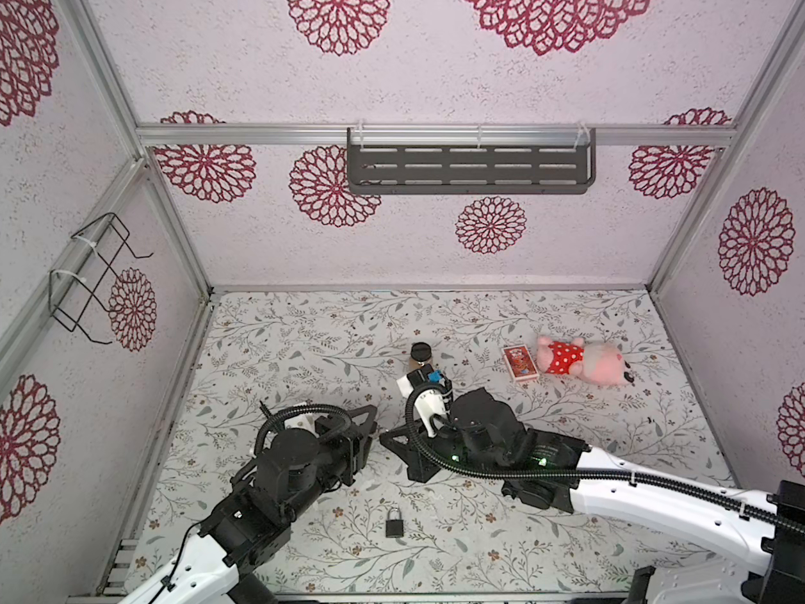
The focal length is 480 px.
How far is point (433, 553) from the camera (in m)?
0.829
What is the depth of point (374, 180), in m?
1.049
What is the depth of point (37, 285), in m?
0.715
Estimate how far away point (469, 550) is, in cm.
83.1
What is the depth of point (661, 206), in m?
1.106
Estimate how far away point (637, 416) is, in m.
1.002
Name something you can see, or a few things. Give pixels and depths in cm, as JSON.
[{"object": "pink plush toy", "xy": [603, 364], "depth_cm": 100.8}, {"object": "red playing card box", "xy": [519, 359], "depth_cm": 107.0}, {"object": "black padlock", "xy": [392, 528], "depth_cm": 85.0}]
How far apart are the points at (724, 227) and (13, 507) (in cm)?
137.9
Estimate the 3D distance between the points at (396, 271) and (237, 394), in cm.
49.6
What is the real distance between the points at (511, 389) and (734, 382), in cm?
46.0
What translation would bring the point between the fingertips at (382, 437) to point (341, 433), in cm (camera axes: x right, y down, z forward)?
-5.1, -2.0, -6.7
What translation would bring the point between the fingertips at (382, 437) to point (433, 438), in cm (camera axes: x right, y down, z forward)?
7.3, -1.6, -7.8
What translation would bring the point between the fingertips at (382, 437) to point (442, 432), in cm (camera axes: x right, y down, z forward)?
8.6, -2.4, -7.6
